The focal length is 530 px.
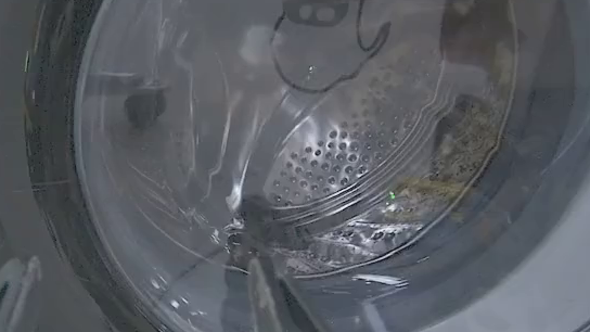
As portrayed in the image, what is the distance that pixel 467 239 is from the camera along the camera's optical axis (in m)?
0.397

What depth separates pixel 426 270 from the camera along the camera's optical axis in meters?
0.401

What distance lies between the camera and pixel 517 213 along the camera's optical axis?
386mm

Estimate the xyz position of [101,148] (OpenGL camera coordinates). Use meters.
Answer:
(-0.121, 0.013, -0.322)

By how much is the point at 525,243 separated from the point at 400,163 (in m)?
0.096

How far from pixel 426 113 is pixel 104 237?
222 millimetres

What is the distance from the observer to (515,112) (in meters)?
0.372

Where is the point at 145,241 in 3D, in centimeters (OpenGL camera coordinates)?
(-10.1, -5.0, -35.0)

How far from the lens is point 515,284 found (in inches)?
15.53

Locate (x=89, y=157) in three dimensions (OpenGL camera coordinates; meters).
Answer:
(-0.127, 0.007, -0.317)

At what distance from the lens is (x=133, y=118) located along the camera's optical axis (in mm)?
330

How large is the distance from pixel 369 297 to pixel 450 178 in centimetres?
9.8

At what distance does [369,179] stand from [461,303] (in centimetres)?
10.6

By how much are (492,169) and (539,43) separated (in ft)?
0.263

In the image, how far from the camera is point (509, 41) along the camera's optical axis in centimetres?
35.6

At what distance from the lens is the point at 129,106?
0.326 meters

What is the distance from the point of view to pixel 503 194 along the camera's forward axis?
38.9 cm

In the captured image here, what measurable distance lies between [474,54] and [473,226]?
11.3 centimetres
